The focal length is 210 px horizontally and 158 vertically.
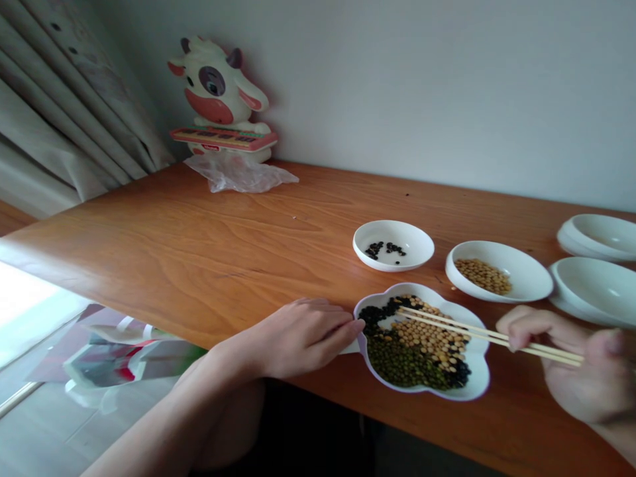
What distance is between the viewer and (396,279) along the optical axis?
319mm

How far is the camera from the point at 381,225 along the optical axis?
1.116 feet

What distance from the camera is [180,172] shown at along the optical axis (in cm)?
58.6

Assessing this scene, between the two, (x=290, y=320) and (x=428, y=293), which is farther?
(x=428, y=293)

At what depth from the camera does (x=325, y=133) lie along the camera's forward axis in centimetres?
53.2

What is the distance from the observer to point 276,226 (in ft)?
1.347

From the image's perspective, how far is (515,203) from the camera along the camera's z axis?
0.454 m

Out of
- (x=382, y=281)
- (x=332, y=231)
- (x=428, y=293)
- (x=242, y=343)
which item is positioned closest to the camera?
(x=242, y=343)

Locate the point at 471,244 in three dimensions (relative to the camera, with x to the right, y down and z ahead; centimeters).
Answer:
(22.5, 1.2, 29.7)

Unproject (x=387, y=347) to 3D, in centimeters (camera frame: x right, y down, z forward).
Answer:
(7.8, 16.2, 22.7)

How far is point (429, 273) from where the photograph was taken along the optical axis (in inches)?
12.80

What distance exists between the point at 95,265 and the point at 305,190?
431 mm

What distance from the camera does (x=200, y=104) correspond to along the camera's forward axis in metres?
0.502

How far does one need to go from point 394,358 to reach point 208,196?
536 millimetres

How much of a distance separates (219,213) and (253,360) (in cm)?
37.4

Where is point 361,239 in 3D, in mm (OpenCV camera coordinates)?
(70, 2, 330)

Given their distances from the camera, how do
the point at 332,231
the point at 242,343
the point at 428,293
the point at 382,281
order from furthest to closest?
the point at 332,231
the point at 382,281
the point at 428,293
the point at 242,343

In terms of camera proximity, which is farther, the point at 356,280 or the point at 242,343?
the point at 356,280

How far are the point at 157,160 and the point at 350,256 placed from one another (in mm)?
634

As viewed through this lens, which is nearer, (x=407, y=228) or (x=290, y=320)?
(x=290, y=320)

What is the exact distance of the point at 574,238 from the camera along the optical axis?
0.326 m

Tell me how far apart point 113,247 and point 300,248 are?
332 millimetres

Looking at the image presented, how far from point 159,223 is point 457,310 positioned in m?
0.539
